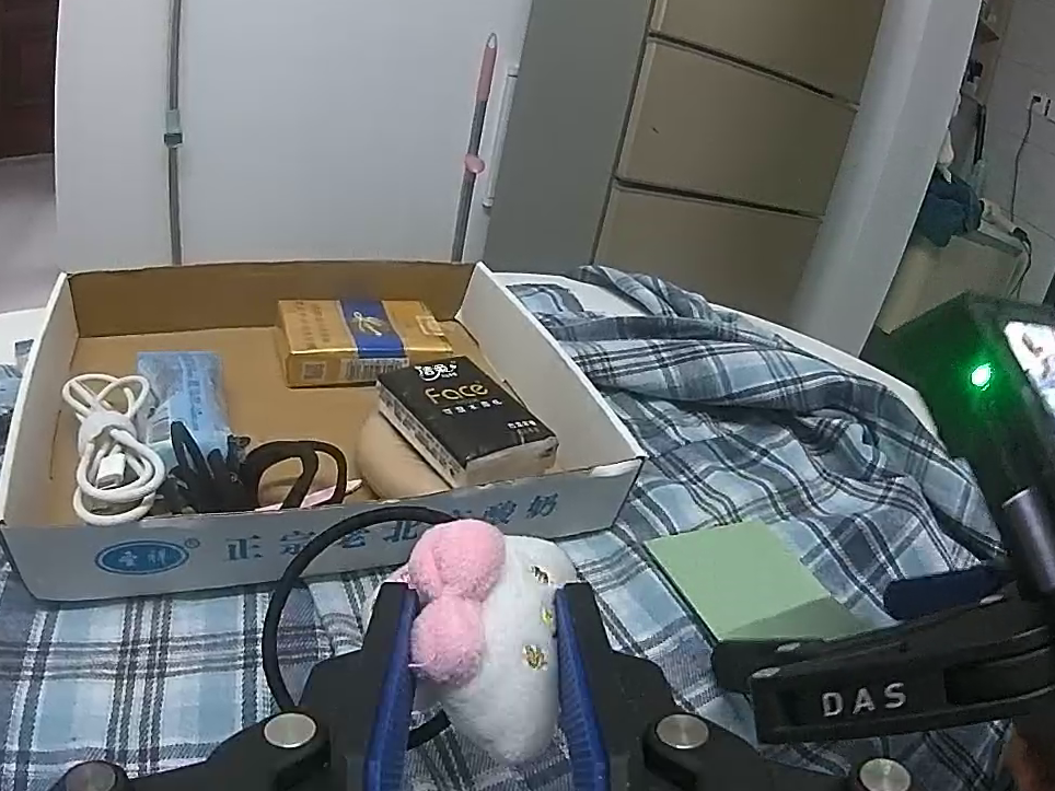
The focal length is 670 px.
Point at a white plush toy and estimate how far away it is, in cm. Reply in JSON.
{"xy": [484, 630], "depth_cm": 11.4}
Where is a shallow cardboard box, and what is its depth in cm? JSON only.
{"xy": [101, 320], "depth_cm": 31.5}
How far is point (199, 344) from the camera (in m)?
0.334
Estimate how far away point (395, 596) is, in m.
0.114
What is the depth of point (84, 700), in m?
0.171
